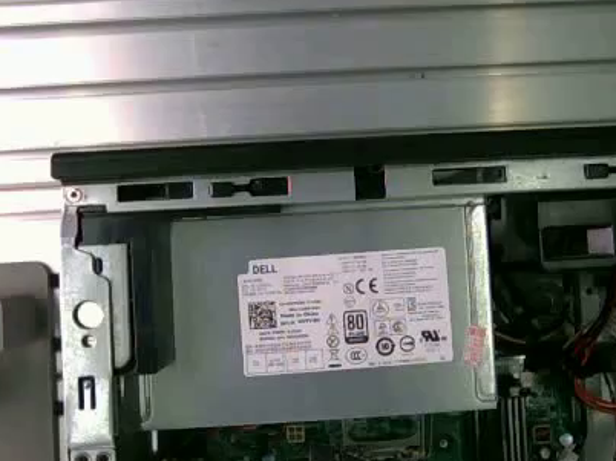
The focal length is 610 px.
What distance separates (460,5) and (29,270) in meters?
0.319

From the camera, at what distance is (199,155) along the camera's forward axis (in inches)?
8.41

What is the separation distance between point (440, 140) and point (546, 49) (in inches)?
8.68

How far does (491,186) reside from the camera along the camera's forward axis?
0.217m

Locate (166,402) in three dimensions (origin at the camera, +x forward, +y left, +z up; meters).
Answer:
(0.220, 0.052, -0.062)

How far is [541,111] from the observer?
1.275 feet

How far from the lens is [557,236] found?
9.00 inches

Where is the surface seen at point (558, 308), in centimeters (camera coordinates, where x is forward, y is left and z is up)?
(37.1, -15.4, -4.8)

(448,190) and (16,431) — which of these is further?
(16,431)

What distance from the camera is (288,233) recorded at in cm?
22.3

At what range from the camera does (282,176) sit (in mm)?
214

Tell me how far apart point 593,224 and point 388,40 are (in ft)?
0.677

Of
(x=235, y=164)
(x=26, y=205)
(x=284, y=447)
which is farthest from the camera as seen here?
(x=26, y=205)

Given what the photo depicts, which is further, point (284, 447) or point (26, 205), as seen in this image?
point (26, 205)

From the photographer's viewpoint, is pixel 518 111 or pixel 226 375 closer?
pixel 226 375

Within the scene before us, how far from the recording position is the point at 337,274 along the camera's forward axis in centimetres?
22.3

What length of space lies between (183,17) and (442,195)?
9.58 inches

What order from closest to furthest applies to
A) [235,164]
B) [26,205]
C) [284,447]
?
[235,164]
[284,447]
[26,205]

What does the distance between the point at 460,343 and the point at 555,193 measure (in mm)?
65

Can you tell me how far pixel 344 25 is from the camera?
387 mm

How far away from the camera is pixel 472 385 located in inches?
8.78

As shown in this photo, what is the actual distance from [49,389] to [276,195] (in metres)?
0.241

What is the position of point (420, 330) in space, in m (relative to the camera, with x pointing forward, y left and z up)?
(0.223, -0.041, -0.037)
